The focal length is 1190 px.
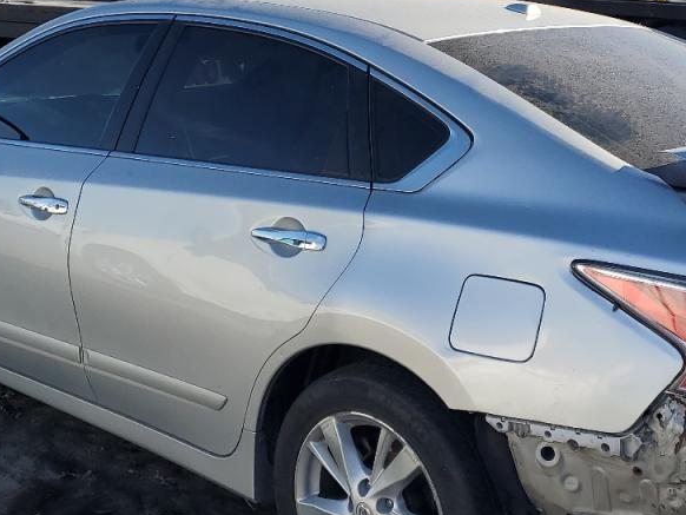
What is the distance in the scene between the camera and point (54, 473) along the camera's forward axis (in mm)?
4332

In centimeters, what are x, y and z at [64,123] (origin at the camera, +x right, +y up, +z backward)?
(-96, 46, -423)

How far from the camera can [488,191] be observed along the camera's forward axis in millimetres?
2906

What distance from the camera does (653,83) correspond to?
3480 mm

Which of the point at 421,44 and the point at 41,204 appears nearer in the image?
the point at 421,44

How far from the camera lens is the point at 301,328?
3.17 metres

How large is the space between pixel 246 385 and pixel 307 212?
0.54 meters

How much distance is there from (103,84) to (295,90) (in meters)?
0.94

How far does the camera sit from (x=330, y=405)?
10.2 feet

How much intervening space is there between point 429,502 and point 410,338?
1.60 feet

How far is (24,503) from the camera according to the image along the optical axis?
4.10 m

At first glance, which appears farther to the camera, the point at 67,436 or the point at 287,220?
the point at 67,436

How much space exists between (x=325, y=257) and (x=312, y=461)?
22.7 inches

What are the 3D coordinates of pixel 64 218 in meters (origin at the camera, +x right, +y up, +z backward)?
(-0.89, 0.12, -3.93)

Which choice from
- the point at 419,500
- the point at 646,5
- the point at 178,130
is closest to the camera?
the point at 419,500

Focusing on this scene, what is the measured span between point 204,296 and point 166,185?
40 cm

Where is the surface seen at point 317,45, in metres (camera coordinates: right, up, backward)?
(-0.07, 0.61, -3.48)

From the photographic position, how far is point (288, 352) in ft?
10.6

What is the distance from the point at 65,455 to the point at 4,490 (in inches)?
12.8

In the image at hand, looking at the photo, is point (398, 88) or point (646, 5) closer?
point (398, 88)

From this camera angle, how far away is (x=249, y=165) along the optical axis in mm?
3506

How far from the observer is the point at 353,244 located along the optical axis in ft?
10.1

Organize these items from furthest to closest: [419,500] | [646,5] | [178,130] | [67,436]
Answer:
[646,5] → [67,436] → [178,130] → [419,500]
